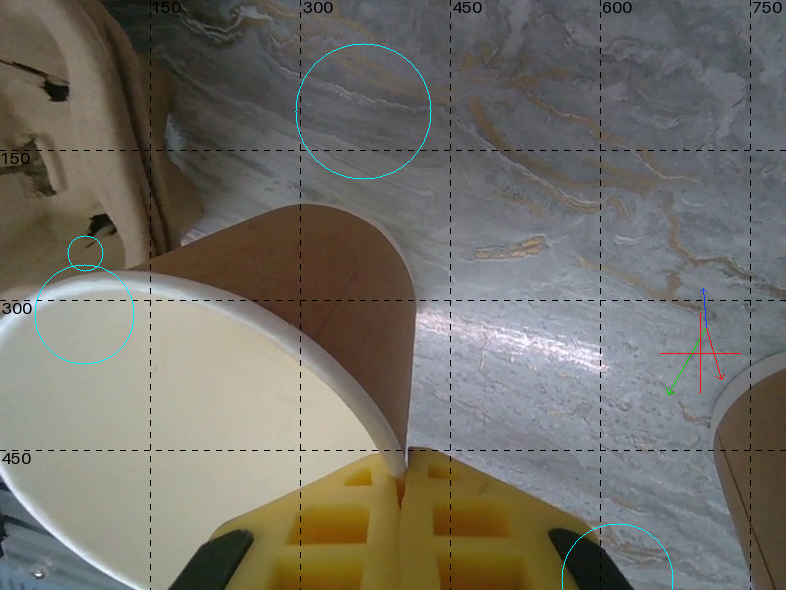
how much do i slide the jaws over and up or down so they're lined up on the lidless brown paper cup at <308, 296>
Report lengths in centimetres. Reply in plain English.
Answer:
1.6 cm left and 3.6 cm up to line up with the lidless brown paper cup at <308, 296>.
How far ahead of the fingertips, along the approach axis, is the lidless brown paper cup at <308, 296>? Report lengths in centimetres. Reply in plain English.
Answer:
Around 0.6 cm forward.
